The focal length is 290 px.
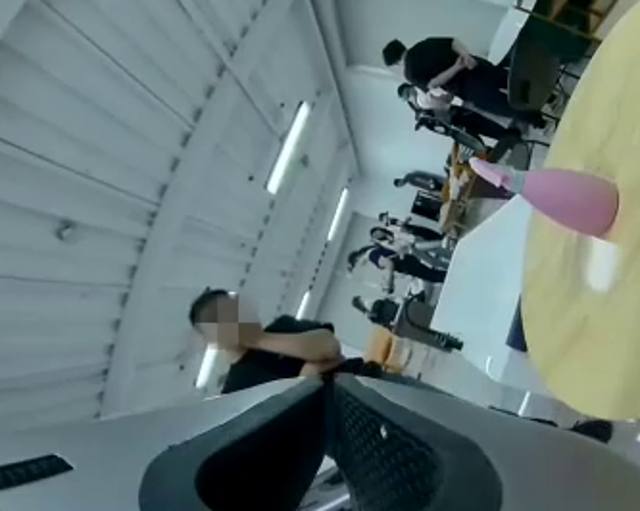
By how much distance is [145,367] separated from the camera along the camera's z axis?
242.3cm

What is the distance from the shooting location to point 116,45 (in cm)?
122.8

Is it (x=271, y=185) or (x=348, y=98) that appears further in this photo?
(x=348, y=98)

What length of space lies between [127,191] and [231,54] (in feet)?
4.710

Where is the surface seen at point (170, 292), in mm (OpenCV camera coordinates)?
(-1361, 353, 2472)

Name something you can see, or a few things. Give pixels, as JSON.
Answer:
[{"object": "bottle", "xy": [569, 200]}]

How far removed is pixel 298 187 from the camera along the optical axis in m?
3.811

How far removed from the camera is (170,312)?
2549 mm

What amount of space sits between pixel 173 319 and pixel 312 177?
2589mm

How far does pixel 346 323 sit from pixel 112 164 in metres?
3.437

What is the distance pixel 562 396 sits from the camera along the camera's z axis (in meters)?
0.282

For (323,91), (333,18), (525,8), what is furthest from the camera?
(323,91)

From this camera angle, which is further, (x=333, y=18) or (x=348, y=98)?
(x=348, y=98)

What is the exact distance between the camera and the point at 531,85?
130.2 cm

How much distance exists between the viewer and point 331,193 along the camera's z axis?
4.212 m

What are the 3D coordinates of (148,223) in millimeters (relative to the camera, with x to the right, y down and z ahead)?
(-1309, -229, 2025)

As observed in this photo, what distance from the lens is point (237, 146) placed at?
8.652ft

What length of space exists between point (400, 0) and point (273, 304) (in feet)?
13.571
